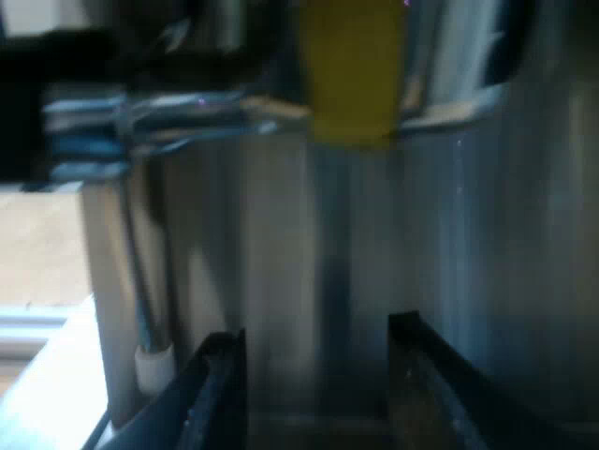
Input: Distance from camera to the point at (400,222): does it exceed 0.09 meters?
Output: Yes
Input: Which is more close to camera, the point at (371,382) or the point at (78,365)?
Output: The point at (371,382)
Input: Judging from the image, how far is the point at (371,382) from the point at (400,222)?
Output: 0.063 meters
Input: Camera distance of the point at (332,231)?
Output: 0.190 meters
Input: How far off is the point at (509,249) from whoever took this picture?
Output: 0.185 meters
